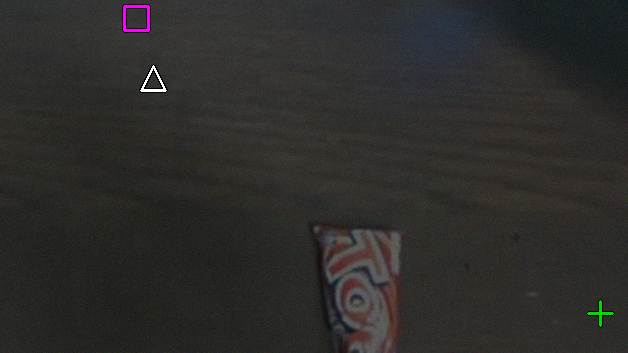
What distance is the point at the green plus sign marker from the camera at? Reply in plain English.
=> The depth of the point at the green plus sign marker is 47.8 cm.
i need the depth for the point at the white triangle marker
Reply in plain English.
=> From where the picture was taken, the point at the white triangle marker is about 49.9 cm away.
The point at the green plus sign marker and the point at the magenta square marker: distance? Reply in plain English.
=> The straight-line distance between the point at the green plus sign marker and the point at the magenta square marker is 33.3 cm.
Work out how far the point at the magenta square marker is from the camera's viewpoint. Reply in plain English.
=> The range from the camera to the point at the magenta square marker is 52.0 cm.
